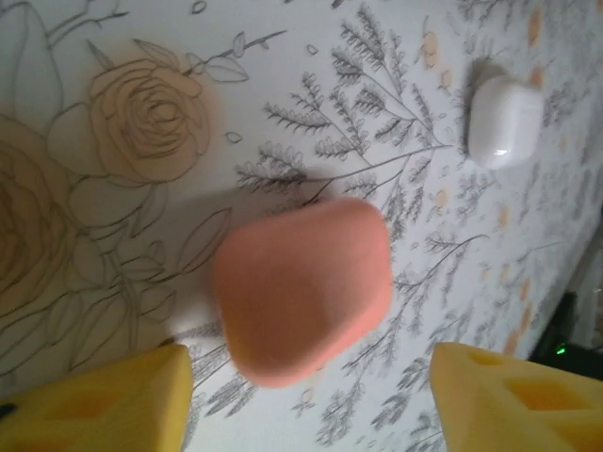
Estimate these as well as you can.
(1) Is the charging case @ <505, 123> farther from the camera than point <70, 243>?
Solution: yep
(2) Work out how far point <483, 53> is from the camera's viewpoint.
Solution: 18.4 cm
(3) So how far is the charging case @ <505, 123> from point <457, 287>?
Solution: 9.2 cm
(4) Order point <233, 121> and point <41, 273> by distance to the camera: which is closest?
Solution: point <41, 273>
